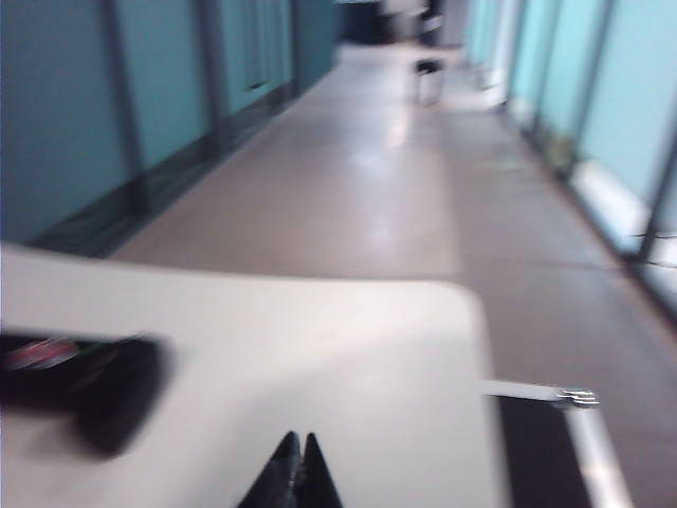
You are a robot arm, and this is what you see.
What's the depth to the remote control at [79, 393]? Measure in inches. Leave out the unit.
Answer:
15.1
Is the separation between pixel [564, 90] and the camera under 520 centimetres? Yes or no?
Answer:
Yes
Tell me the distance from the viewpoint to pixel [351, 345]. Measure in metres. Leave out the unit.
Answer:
0.492
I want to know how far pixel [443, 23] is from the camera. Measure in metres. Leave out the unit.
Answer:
7.239
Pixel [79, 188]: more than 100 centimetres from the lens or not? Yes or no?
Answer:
Yes
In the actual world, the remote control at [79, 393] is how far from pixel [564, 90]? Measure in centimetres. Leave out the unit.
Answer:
341.9
